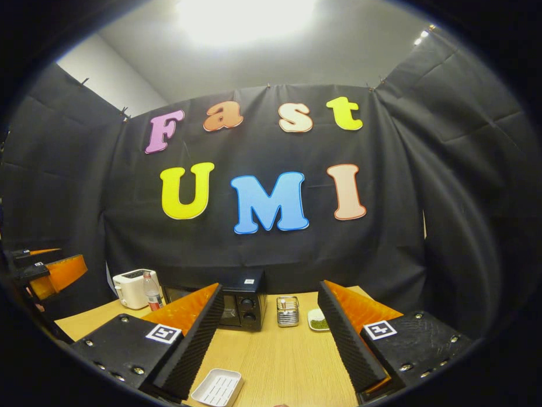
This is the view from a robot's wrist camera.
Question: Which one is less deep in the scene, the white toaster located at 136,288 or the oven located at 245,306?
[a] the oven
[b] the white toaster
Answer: [a] the oven

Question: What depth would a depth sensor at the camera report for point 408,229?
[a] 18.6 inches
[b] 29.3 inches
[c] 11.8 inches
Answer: [b] 29.3 inches

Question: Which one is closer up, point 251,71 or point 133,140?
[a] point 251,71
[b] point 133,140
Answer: [b] point 133,140

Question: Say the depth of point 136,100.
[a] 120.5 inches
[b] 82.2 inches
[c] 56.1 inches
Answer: [c] 56.1 inches

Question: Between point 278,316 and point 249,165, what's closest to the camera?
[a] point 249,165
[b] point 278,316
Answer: [b] point 278,316

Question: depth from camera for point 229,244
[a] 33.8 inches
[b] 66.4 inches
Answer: [a] 33.8 inches

